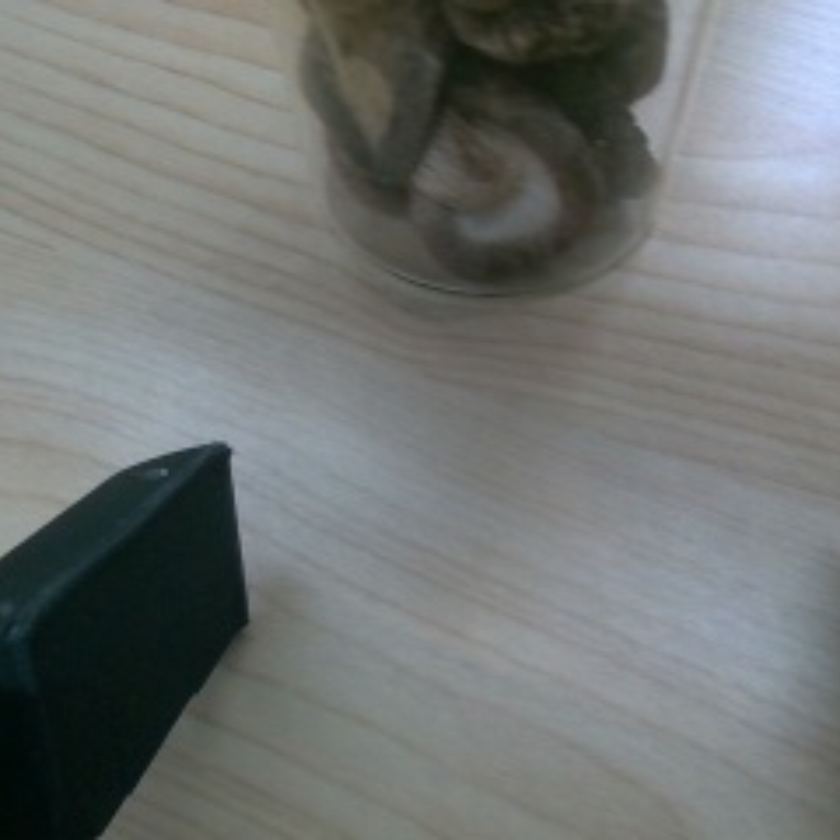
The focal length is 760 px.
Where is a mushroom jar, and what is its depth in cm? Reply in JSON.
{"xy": [495, 103], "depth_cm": 10.2}
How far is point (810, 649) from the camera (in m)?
0.10
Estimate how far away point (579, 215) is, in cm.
11.8
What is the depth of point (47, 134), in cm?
14.0
